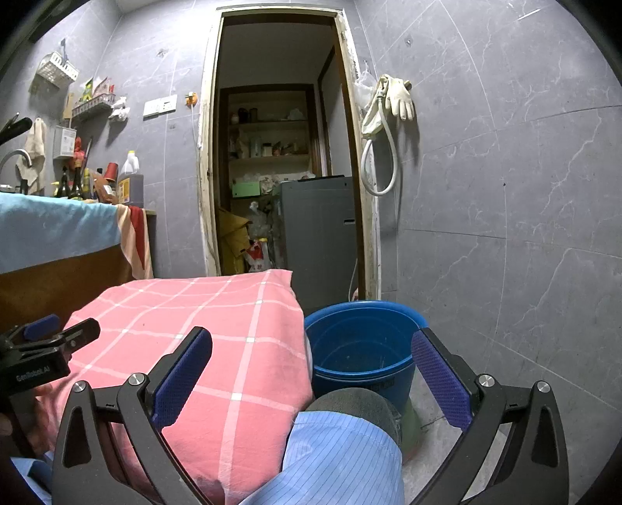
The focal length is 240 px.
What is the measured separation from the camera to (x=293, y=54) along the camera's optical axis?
4.943 ft

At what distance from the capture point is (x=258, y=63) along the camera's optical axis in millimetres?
1596

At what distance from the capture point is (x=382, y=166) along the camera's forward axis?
0.988 m

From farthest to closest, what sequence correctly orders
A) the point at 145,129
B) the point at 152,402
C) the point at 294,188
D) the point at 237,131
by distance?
the point at 237,131 → the point at 294,188 → the point at 145,129 → the point at 152,402

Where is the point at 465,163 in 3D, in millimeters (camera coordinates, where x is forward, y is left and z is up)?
(569, -478, 289)

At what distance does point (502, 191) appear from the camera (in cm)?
45.5

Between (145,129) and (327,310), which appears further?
(145,129)

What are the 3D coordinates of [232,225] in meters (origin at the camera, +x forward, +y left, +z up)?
(1.795, 0.595, 0.263)

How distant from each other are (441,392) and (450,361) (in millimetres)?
13

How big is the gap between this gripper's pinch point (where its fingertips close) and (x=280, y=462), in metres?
0.131

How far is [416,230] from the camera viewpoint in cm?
89.2

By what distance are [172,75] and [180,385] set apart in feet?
4.241

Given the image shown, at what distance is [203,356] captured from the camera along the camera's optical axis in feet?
0.319

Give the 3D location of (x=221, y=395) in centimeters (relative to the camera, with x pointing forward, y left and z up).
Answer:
(19.0, 8.3, -13.1)

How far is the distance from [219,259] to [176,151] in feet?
1.716

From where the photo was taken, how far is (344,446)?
134 millimetres

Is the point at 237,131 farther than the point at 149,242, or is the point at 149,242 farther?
the point at 237,131

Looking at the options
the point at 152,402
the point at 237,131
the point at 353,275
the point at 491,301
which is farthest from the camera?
the point at 237,131

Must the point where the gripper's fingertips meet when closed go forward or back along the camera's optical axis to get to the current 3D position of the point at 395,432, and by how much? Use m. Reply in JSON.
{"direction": "forward", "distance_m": 0.033}

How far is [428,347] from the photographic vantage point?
0.303 ft

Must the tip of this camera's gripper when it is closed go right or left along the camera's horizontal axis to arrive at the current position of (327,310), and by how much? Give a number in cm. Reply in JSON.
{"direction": "right", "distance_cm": 4.4}

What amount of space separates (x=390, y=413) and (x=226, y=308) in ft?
0.964

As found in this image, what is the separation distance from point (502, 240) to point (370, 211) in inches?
24.78

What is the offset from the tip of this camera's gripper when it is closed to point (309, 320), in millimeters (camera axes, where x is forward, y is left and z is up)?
(389, -2, -100)

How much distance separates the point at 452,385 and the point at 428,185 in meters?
0.869

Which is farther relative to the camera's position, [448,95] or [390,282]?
[390,282]

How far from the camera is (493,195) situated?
0.491 metres
